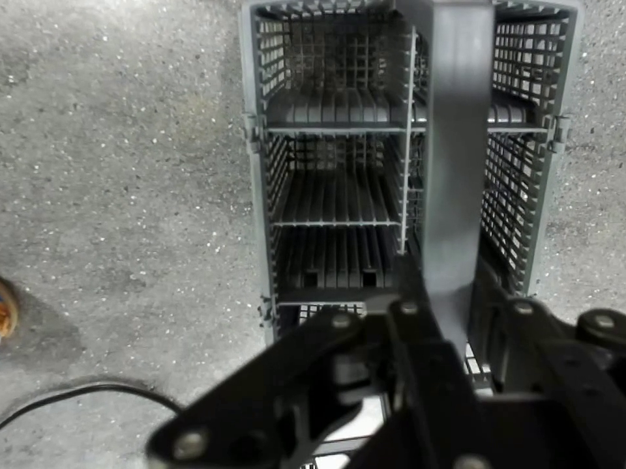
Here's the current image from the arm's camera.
Question: quick check: point x=394, y=312 or point x=91, y=210 closer to cam?
Answer: Point x=394, y=312

Question: What's the as-the-crow-flies distance from point x=91, y=210 to point x=58, y=395?
Answer: Around 19.2 cm

Question: Between point x=58, y=395 and point x=188, y=28, what's closest to the camera?
Answer: Point x=188, y=28

Question: Let me know whether point x=98, y=380 is farther from the camera than 20 cm. (yes/no)
Answer: Yes

Question: Using depth, how far is point x=188, y=28 from point x=98, y=380?
Answer: Around 31.7 cm

Question: Give the depth of point x=461, y=27 relative to the camera.
Answer: Around 12.1 cm

Question: Camera distance of point x=253, y=290?
Answer: Around 41.2 cm

